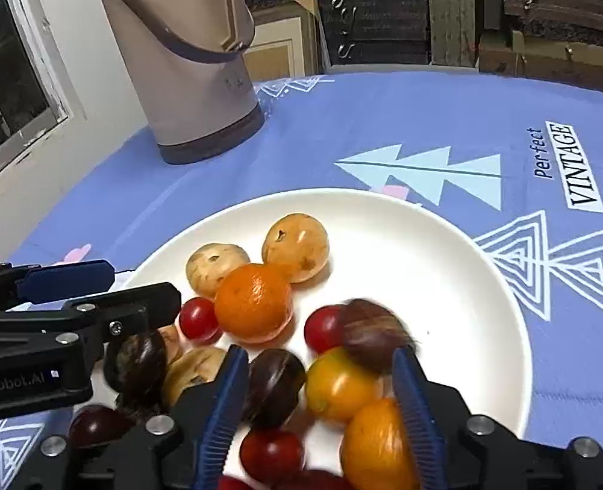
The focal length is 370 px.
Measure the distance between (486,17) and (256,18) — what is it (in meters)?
0.964

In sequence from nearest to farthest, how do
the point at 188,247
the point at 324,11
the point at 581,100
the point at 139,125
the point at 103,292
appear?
the point at 103,292, the point at 188,247, the point at 581,100, the point at 324,11, the point at 139,125

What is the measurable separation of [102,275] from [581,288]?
298 mm

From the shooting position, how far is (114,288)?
30.5 cm

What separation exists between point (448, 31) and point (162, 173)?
110.0 cm

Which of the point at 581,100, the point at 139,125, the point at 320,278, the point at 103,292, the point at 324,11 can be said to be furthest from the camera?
the point at 139,125

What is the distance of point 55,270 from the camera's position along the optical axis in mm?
166

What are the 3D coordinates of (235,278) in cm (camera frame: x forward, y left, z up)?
(20.6, 3.7, -1.9)

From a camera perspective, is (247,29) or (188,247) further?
(247,29)

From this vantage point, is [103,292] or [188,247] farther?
[188,247]

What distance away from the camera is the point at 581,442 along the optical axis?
0.194 feet

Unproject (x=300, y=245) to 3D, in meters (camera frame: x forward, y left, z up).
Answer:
(0.223, 0.001, 0.000)

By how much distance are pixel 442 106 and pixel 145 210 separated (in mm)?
376

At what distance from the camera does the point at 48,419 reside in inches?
8.29

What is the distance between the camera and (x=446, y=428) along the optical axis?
0.242 ft

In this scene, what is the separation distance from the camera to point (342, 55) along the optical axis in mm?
1274

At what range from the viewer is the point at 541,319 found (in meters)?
0.187

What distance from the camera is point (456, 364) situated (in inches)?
6.88

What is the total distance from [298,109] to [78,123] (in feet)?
3.761

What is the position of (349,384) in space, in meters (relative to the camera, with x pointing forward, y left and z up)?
(0.148, -0.020, -0.059)

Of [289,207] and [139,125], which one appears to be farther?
[139,125]

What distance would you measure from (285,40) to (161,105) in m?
0.971

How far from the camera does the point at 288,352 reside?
0.159m
